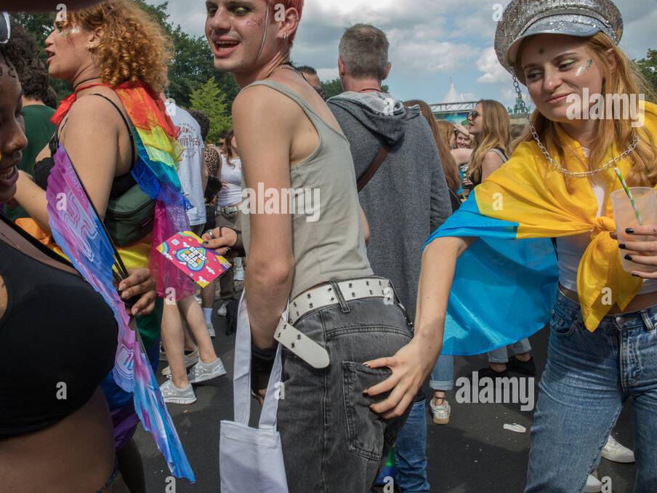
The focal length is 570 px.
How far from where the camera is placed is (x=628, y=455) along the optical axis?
373 cm

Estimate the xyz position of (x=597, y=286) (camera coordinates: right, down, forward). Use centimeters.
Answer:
(91, 13, 203)

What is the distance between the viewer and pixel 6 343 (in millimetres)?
1197

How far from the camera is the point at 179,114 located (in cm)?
516

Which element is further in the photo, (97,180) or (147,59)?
(147,59)

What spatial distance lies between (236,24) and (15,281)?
1132 millimetres

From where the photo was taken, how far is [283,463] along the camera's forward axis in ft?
5.46

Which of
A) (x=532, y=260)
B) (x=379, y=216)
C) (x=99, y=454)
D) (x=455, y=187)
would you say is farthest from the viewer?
(x=455, y=187)

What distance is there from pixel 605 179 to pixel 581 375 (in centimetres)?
71

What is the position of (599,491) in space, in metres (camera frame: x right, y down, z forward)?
(1.50, 1.36, 3.35)

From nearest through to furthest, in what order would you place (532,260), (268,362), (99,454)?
(99,454)
(268,362)
(532,260)

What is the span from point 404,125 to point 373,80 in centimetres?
39

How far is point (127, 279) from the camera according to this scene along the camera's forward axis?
7.30 ft

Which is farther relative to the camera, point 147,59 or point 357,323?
point 147,59

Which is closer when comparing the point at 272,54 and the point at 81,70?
the point at 272,54

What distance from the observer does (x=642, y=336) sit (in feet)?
6.68

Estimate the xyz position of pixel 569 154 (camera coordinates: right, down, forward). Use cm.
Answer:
(90, -35, 223)

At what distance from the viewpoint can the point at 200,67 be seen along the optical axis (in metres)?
60.7

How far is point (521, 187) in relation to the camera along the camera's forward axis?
2.24 meters

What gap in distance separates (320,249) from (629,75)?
1298 millimetres

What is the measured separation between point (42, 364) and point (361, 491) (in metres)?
0.96

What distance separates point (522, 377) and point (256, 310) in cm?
378

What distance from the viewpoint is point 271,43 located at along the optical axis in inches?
76.9
